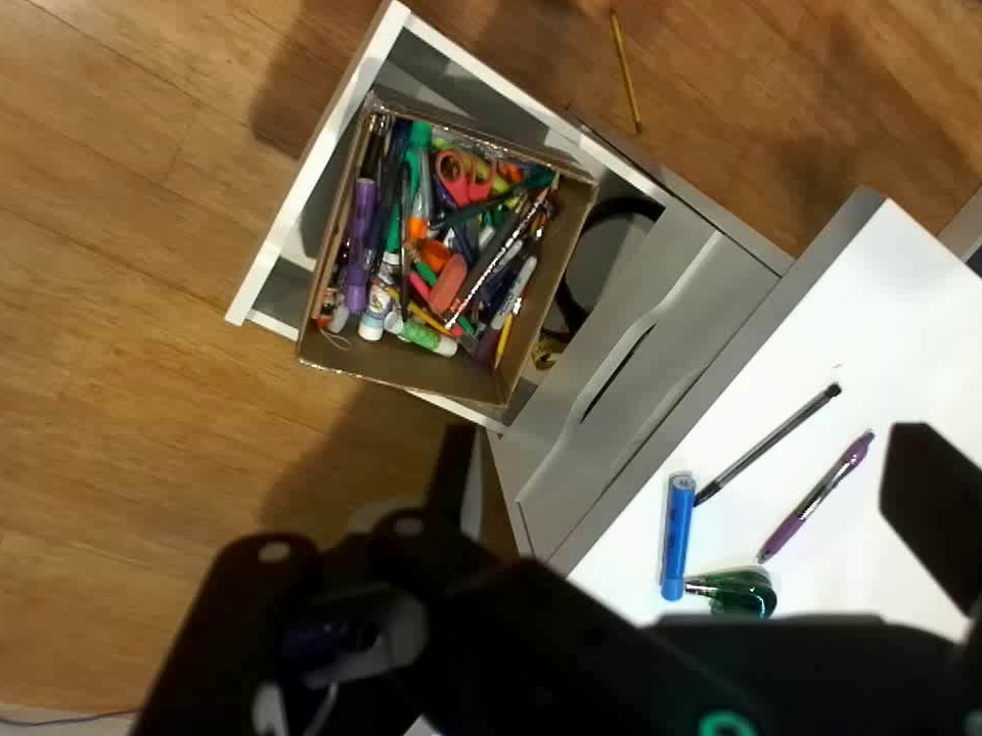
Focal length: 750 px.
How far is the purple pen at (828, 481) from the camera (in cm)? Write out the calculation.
Actual size ≈ 13.9 cm
Edge pixels: (758, 558), (873, 433)
Apparent size = √((873 − 758)² + (558 − 433)²) = 170 px
Depth = focal length × actual size ÷ apparent size = 750 × 13.9 ÷ 170 = 61.3 cm
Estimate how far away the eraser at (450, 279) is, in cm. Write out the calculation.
Actual size ≈ 5.9 cm
Edge pixels: (434, 312), (463, 255)
Apparent size = √((463 − 434)² + (312 − 255)²) = 64 px
Depth = focal length × actual size ÷ apparent size = 750 × 5.9 ÷ 64 = 69.1 cm
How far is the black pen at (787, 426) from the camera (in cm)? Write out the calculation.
Actual size ≈ 13.6 cm
Edge pixels: (695, 502), (838, 386)
Apparent size = √((838 − 695)² + (502 − 386)²) = 184 px
Depth = focal length × actual size ÷ apparent size = 750 × 13.6 ÷ 184 = 55.4 cm
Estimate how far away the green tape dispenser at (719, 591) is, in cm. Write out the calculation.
Actual size ≈ 7.5 cm
Edge pixels: (684, 591), (774, 591)
Apparent size = 774 − 684 = 90 px
Depth = focal length × actual size ÷ apparent size = 750 × 7.5 ÷ 90 = 62.5 cm
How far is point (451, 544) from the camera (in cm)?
11.2
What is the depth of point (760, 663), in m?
0.09
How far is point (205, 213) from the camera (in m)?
1.12
